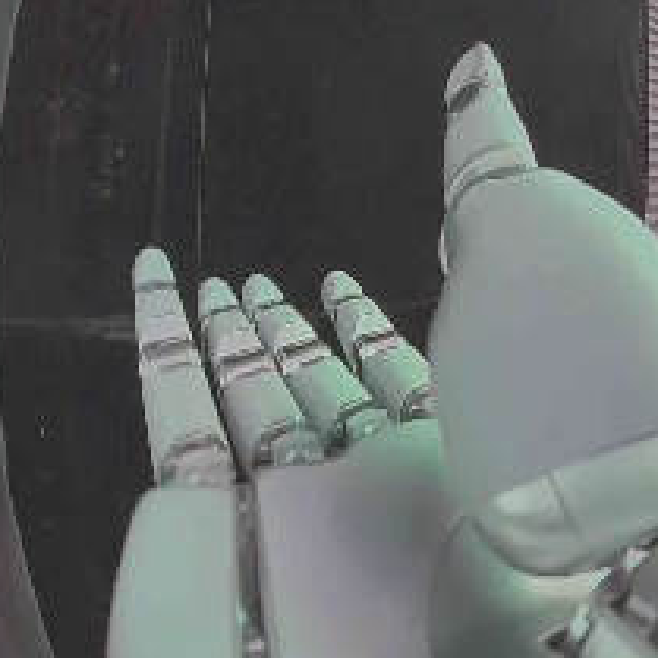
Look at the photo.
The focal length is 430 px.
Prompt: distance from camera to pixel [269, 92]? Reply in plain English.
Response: 0.724 meters, roughly.

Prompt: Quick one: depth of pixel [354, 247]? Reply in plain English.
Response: That's 0.797 meters.

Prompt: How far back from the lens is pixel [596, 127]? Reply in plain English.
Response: The camera is 0.829 meters from pixel [596, 127].

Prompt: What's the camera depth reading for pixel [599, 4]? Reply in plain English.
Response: Approximately 0.787 meters.

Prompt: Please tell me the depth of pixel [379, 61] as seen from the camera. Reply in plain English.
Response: Roughly 0.734 meters from the viewpoint.

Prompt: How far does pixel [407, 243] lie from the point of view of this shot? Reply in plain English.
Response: I'd say 0.812 meters.

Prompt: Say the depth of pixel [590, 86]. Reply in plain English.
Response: It's about 0.809 meters away.

